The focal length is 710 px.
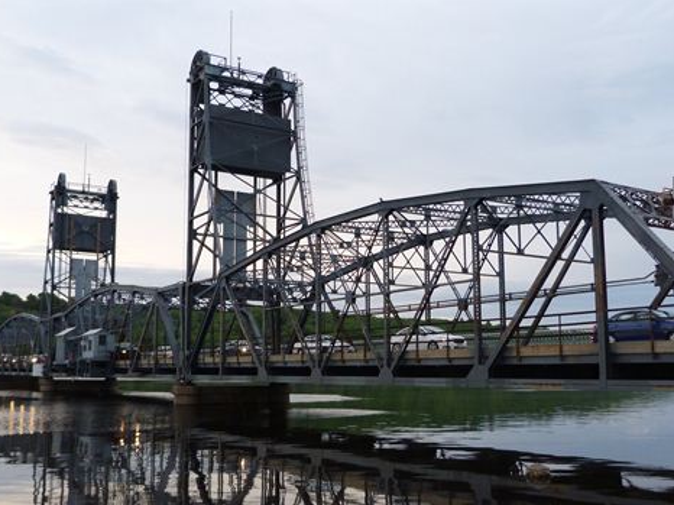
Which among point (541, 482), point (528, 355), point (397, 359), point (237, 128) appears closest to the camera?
point (541, 482)

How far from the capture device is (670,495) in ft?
66.1

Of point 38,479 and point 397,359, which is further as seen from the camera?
point 397,359

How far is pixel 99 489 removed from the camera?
21.5 meters

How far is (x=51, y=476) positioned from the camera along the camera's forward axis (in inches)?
958

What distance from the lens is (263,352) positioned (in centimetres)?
4684

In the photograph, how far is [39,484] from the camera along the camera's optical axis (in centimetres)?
2269

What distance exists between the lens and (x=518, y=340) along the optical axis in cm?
2762

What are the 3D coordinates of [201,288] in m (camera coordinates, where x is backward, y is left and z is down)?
(-62.53, 11.99, 3.20)

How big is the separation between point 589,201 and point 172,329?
45.8 metres

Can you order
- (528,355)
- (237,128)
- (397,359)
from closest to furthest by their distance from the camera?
(528,355) → (397,359) → (237,128)

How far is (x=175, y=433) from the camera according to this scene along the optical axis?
40.6 m

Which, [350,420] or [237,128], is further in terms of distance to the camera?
[237,128]

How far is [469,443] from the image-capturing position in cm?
3425

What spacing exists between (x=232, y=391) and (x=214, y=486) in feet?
110

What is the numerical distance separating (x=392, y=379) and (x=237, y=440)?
8.91m

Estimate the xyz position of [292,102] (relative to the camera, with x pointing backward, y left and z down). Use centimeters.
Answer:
(-6831, 424, -1434)

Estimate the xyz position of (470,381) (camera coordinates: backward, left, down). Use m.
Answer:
(-28.39, -5.30, 5.12)

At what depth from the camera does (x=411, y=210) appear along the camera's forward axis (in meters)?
37.9

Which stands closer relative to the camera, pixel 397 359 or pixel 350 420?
pixel 397 359

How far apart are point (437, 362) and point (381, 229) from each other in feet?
28.2

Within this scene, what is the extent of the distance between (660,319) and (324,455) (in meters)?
14.2

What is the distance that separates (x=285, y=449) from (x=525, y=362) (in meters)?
11.7
